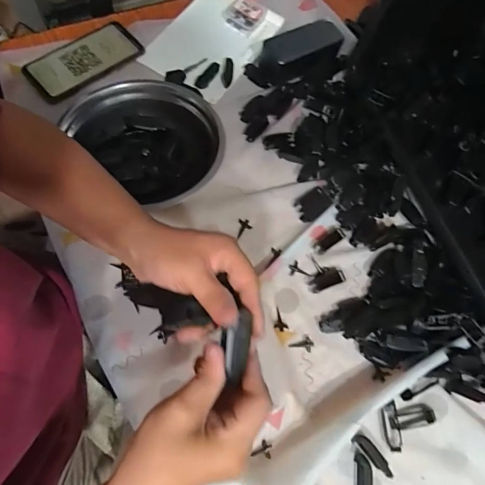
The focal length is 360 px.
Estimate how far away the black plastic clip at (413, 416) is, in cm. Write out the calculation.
Edges: (395, 423), (435, 414)
Actual size: about 4.9 cm
Size in the image = sqrt((435 - 395)^2 + (423 - 414)^2) = 41 px
Distance from the camera = focal length * actual size / size in the image = 360 * 4.9 / 41 = 43.0 cm
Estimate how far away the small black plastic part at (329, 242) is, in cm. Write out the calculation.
Edges: (314, 250), (341, 229)
Actual size: about 4.7 cm
Size in the image = sqrt((341 - 314)^2 + (250 - 229)^2) = 34 px
Distance from the camera = focal length * actual size / size in the image = 360 * 4.7 / 34 = 49.8 cm
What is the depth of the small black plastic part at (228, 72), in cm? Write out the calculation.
Edges: (231, 58), (224, 87)
Actual size: about 4.7 cm
Size in the image = sqrt((231 - 224)^2 + (87 - 58)^2) = 30 px
Distance from the camera = focal length * actual size / size in the image = 360 * 4.7 / 30 = 56.4 cm
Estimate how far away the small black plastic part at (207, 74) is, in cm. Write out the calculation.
Edges: (217, 63), (197, 88)
Actual size: about 5.1 cm
Size in the image = sqrt((217 - 197)^2 + (88 - 63)^2) = 32 px
Distance from the camera = focal length * actual size / size in the image = 360 * 5.1 / 32 = 57.4 cm
